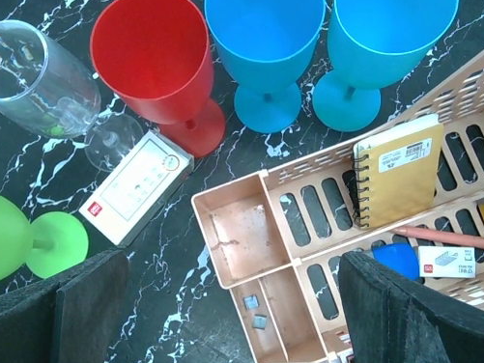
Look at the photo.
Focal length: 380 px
- To put the notebook where the small white box at pixel <136, 189> is, should it go right or left in the photo?
(A) right (B) left
- B
- So the gripper opens to 8 centimetres. Is the small white box at pixel <136, 189> too wide for it?
(A) No (B) Yes
- A
